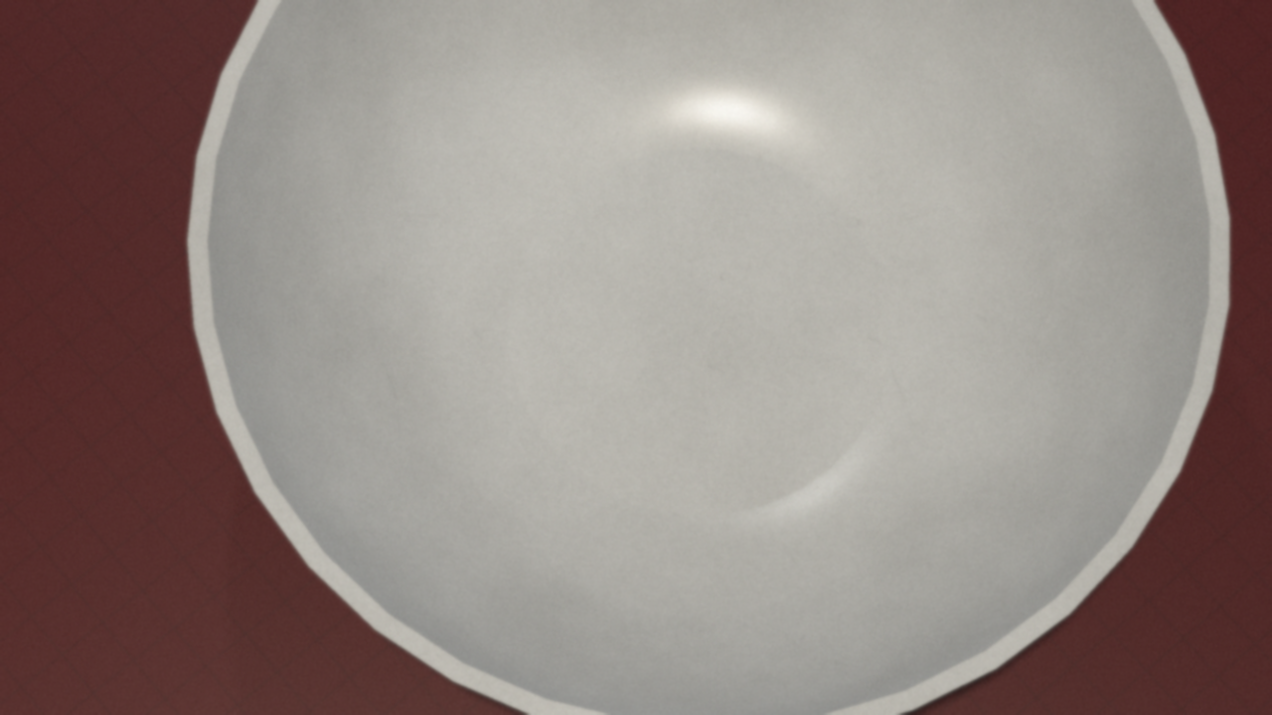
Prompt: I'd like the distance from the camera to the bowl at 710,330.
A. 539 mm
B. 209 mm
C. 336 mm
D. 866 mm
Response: A

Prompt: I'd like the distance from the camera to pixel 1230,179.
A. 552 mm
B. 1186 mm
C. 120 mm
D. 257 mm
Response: A

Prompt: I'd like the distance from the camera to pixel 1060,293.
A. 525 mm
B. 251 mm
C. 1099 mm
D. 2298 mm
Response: A

